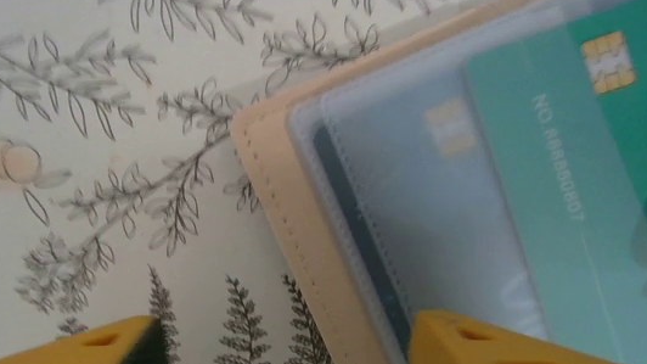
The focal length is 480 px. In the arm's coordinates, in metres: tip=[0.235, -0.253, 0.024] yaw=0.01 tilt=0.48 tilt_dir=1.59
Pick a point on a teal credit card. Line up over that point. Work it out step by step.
Teal credit card: at (573, 100)
Where the gripper would land: (288, 313)
Offset right in the image ≈ 0.060 m
Offset up in the image ≈ 0.046 m
Image right, in the arm's axes = (cos(yaw), sin(yaw)) = (cos(0.01), sin(0.01)) = (1.000, 0.010)
Image up, in the arm's axes = (-sin(yaw), cos(yaw)) = (-0.010, 1.000)
Move = offset right · image right + offset up · image up = 0.060 · (1.000, 0.010) + 0.046 · (-0.010, 1.000) = (0.060, 0.047) m
New position = tip + move = (0.235, -0.253) + (0.060, 0.047) = (0.295, -0.206) m
Distance to move = √(0.060² + 0.047²) = 0.076 m
Lined up already (within 0.02 m)? 0.076 ≥ 0.02, so no
